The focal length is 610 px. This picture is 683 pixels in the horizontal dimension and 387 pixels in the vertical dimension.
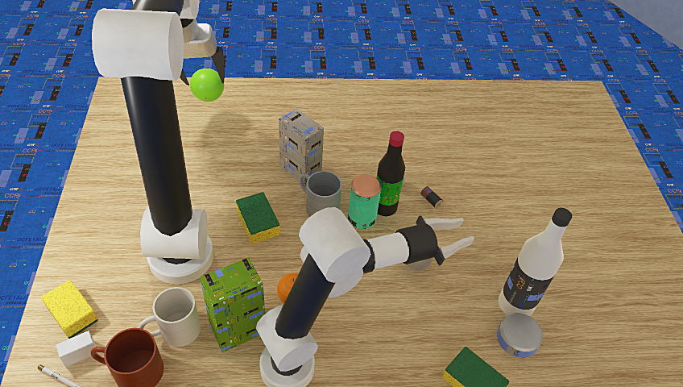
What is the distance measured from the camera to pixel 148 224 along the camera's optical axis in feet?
3.92

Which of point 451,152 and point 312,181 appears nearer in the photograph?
point 312,181

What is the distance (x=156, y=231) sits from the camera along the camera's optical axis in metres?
1.19

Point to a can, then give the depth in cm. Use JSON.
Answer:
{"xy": [364, 201], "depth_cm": 131.2}

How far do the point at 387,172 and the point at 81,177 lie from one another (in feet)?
2.40

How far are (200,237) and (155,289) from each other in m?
0.16

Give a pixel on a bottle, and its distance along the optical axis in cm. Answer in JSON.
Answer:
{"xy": [391, 175], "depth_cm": 131.6}

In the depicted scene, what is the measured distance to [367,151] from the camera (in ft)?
5.12

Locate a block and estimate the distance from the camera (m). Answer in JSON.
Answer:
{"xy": [76, 348], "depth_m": 1.119}

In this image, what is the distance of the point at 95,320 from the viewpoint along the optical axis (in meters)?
1.20

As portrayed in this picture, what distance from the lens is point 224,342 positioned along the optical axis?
1.15m

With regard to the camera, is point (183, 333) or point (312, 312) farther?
point (183, 333)

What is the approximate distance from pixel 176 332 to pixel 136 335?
2.84 inches

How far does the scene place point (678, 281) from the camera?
1347 millimetres

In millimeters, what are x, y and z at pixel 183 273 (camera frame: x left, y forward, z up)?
(326, 1247, -165)

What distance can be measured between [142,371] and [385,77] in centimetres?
211.6

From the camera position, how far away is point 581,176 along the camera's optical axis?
1542 mm

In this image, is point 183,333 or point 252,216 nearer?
point 183,333

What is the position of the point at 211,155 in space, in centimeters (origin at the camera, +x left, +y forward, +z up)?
(32.6, 151.8, 9.6)

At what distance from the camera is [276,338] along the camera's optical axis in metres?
1.03

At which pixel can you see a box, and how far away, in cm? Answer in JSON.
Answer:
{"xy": [300, 144], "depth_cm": 137.6}
